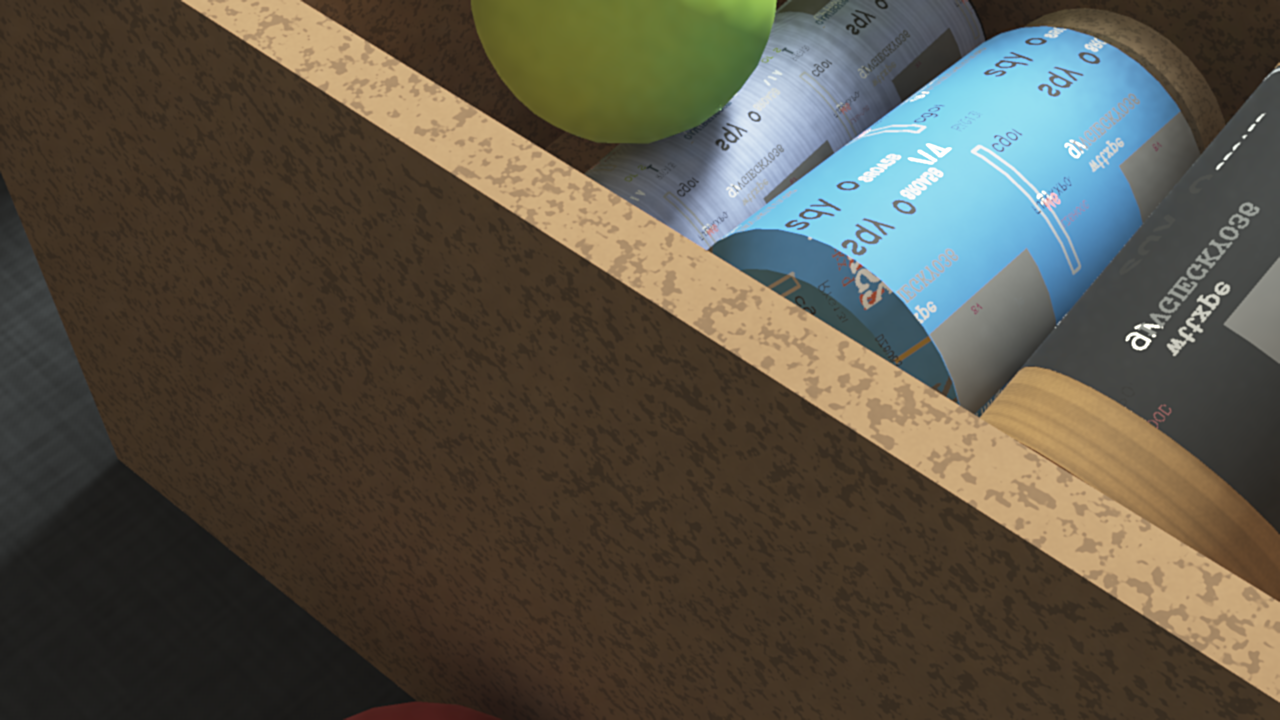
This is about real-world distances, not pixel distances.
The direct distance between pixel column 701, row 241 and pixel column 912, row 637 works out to 0.18 m.
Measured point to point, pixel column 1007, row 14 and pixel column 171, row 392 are 0.26 m apart.
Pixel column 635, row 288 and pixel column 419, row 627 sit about 0.19 m from each other.
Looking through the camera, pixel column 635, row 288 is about 0.27 m away.
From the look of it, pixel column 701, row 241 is 0.44 m from the camera.
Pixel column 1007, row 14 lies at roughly 0.54 m from the camera.
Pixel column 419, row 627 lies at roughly 0.44 m from the camera.
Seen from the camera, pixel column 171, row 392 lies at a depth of 0.45 m.
